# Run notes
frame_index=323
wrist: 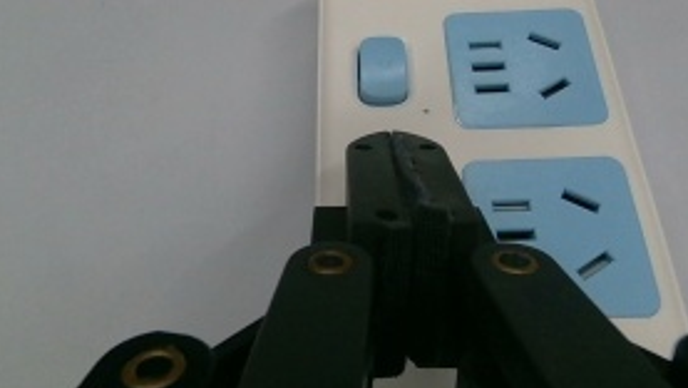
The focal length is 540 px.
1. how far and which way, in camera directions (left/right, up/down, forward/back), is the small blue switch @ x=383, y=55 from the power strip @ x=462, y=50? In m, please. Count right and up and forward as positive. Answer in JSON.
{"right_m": -0.019, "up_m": -0.002, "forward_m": -0.002}
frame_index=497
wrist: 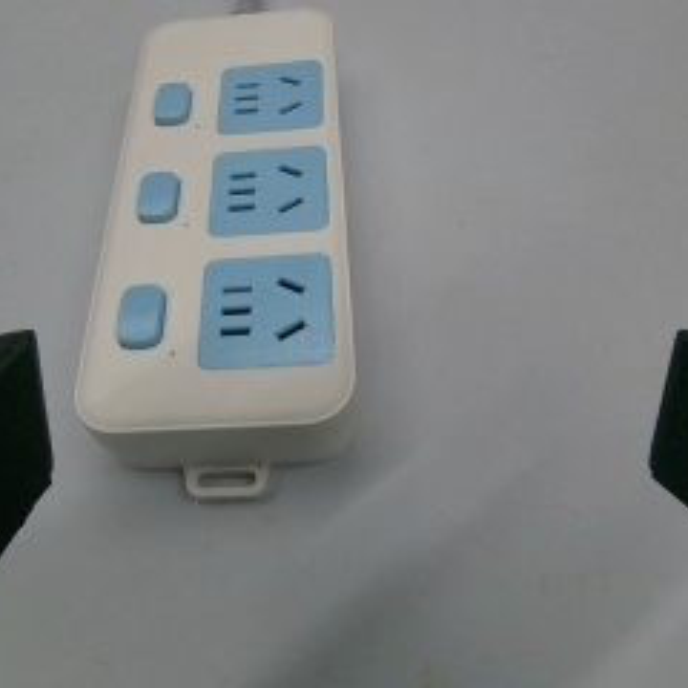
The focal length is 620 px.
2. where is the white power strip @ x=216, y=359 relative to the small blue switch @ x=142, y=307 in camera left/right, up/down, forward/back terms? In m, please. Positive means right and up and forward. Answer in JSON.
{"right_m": 0.021, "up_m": -0.013, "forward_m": -0.008}
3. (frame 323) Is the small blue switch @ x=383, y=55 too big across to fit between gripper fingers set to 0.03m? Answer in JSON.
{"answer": false}
